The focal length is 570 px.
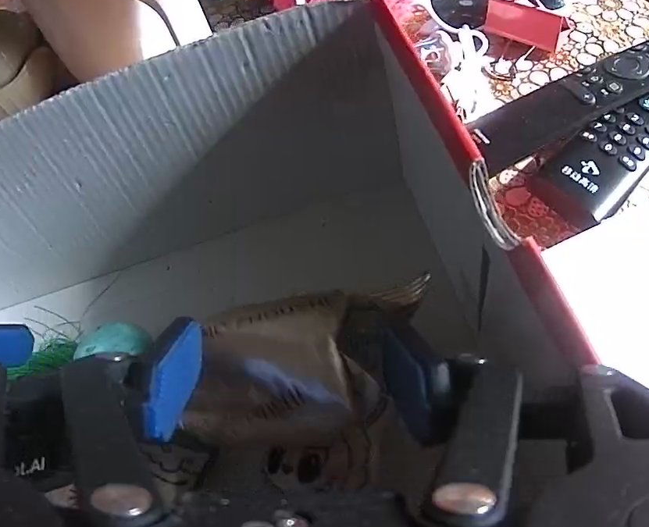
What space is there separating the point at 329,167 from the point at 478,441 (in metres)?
0.21

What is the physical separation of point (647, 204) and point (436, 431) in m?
0.21

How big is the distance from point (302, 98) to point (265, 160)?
0.04 metres

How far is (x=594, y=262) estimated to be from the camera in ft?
0.79

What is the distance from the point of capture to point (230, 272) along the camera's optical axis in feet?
0.92

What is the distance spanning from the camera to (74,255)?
27.7cm

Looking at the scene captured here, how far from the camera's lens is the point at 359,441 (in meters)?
0.19

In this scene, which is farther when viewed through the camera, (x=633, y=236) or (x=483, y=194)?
(x=633, y=236)

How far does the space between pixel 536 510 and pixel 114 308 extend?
25.9cm

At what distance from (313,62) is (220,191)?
7.9cm

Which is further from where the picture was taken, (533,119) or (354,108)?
(533,119)

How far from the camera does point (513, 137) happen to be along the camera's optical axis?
0.27 metres

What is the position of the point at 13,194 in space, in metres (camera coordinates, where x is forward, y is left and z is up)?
(0.237, 0.141, 0.028)

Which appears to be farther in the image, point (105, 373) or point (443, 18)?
point (443, 18)

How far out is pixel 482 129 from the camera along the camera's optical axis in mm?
280

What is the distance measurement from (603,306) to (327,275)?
0.12 m

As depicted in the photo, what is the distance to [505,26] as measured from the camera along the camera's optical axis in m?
0.32

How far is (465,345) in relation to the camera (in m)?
0.24

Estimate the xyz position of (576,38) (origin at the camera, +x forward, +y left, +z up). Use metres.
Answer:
(0.324, -0.162, 0.137)

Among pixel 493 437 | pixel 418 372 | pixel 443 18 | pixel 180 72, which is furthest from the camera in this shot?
pixel 443 18

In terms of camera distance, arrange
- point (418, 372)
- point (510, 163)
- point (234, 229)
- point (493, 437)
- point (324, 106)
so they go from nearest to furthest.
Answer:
point (493, 437), point (418, 372), point (324, 106), point (510, 163), point (234, 229)

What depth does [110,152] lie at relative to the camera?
0.23 meters

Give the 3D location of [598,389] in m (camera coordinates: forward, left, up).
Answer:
(0.082, -0.042, -0.020)
